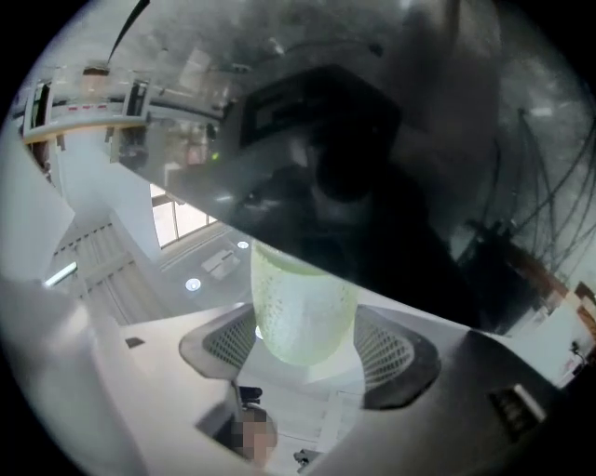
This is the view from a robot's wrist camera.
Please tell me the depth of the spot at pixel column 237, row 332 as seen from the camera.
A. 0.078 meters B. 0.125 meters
A.
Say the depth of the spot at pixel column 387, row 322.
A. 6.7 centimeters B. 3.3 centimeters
A.
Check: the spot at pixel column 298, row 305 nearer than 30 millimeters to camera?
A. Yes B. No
B.
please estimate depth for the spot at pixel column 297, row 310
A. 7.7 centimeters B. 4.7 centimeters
A.
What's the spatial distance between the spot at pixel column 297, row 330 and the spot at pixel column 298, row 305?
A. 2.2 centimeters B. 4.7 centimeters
A.
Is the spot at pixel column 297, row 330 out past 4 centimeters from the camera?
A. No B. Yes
B.
